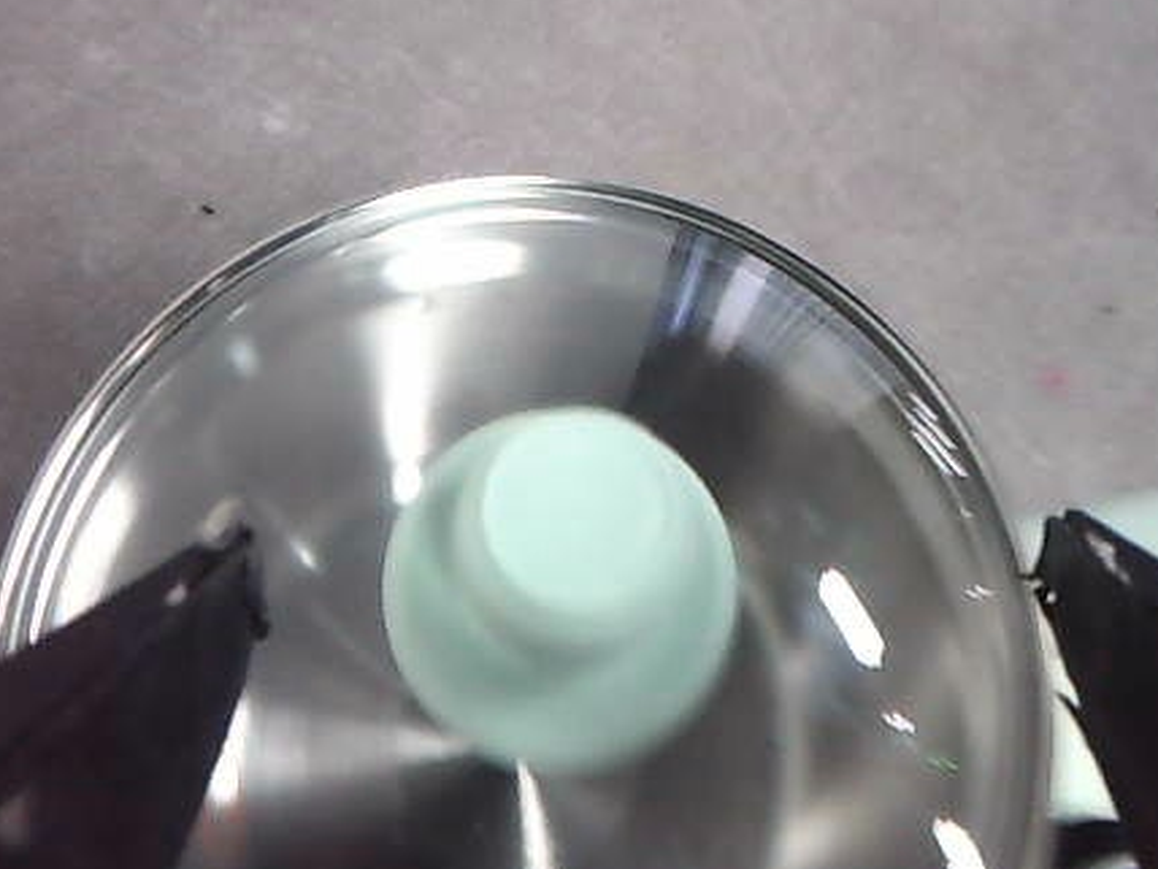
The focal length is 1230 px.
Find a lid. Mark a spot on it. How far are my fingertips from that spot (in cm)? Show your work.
Where the fingertips would meet: at (665, 556), depth ≈ 12.3 cm
Lid: at (515, 545), depth ≈ 15.4 cm
Ahead = object depth - fingertip depth = 15.4 - 12.3 = 3.1 cm
Right of the fingertips ≈ -1.9 cm
Down from the fingertips ≈ 0.6 cm
Total distance = sqrt(ahead^2 + right^2 + down^2) = sqrt(3.1^2 + (-1.9)^2 + 0.6^2) = 3.7 cm
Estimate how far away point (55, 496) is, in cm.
18.6
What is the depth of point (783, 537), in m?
0.212
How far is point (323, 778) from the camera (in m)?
0.177
